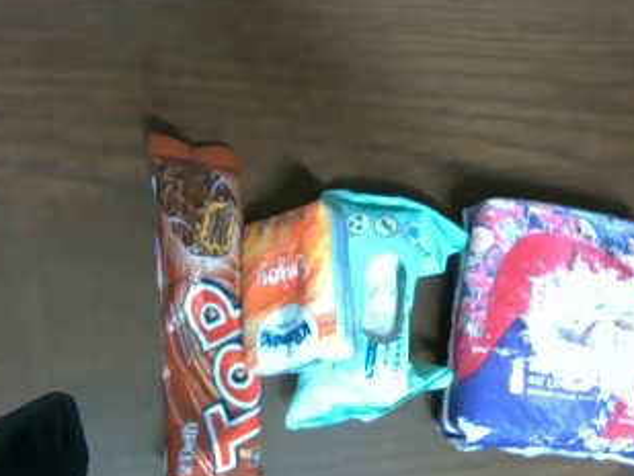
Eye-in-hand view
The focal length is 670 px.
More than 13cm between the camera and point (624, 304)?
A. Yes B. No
A
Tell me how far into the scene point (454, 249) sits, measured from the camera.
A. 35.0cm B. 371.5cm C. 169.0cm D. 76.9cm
A
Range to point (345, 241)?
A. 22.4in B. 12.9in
B
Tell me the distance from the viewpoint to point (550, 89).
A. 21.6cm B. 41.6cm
B
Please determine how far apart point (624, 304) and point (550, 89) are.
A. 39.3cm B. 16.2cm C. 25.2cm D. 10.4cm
B
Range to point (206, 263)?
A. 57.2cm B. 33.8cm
B
